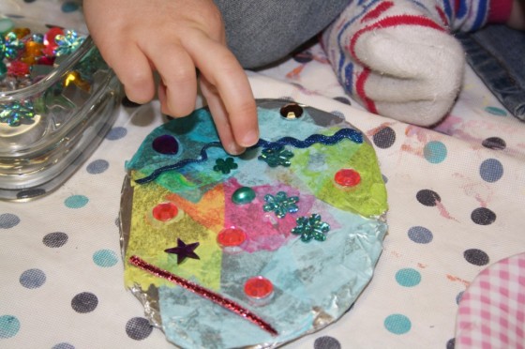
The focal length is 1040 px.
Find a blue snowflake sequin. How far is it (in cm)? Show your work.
Pixel: (311, 228)
Edges: (292, 229), (329, 229)
Apparent size = 329 - 292 = 37 px
Actual size: about 1.8 cm
Depth = focal length * actual size / apparent size = 1040 * 1.8 / 37 = 50.6 cm
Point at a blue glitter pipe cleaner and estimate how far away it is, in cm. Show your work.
Pixel: (264, 145)
Edges: (135, 181), (360, 132)
Apparent size = sqrt((360 - 135)^2 + (181 - 132)^2) = 230 px
Actual size: about 11.9 cm
Depth = focal length * actual size / apparent size = 1040 * 11.9 / 230 = 53.8 cm
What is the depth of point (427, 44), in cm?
55.1
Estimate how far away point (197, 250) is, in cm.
49.3
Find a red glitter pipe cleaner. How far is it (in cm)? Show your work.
Pixel: (204, 294)
Edges: (129, 258), (277, 333)
Apparent size = sqrt((277 - 129)^2 + (333 - 258)^2) = 166 px
Actual size: about 7.6 cm
Depth = focal length * actual size / apparent size = 1040 * 7.6 / 166 = 47.6 cm
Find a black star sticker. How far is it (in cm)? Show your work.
Pixel: (184, 250)
Edges: (164, 250), (198, 246)
Apparent size = sqrt((198 - 164)^2 + (250 - 246)^2) = 34 px
Actual size: about 1.6 cm
Depth = focal length * actual size / apparent size = 1040 * 1.6 / 34 = 48.9 cm
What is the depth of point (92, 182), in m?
0.549
